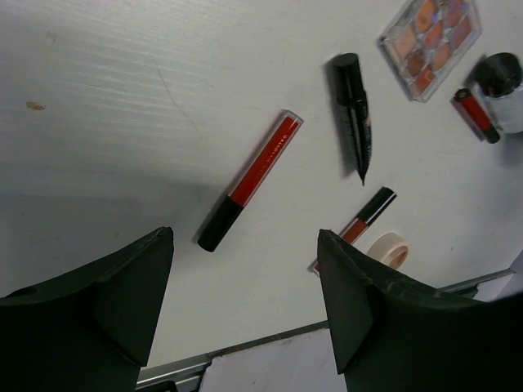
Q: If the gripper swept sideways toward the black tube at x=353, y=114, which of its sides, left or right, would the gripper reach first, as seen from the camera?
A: left
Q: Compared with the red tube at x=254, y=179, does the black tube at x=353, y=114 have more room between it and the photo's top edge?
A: no
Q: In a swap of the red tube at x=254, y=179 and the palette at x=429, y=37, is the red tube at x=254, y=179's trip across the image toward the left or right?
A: right
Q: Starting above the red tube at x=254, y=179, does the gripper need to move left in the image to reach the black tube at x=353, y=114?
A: no
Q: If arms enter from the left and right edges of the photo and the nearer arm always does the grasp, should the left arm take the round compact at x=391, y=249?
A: no
